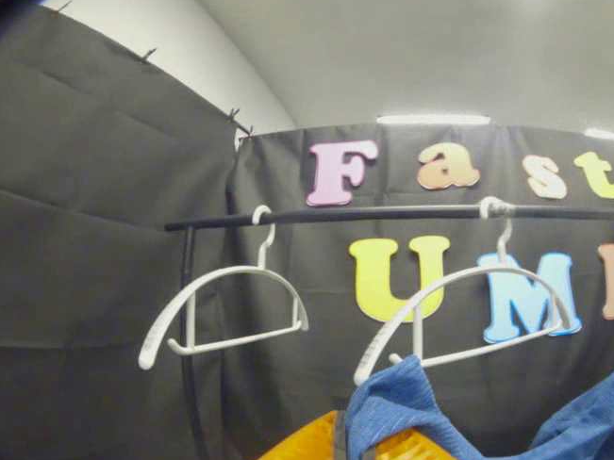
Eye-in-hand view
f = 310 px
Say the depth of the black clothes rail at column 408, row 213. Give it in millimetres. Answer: Close to 354 millimetres.
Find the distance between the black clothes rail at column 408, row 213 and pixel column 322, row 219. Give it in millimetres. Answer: ~113 millimetres
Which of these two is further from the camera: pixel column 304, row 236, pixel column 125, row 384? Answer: The more distant is pixel column 304, row 236.
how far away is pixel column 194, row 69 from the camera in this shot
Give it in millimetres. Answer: 1402 millimetres, roughly.
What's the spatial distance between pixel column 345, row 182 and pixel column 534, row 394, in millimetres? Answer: It comes to 1045 millimetres.
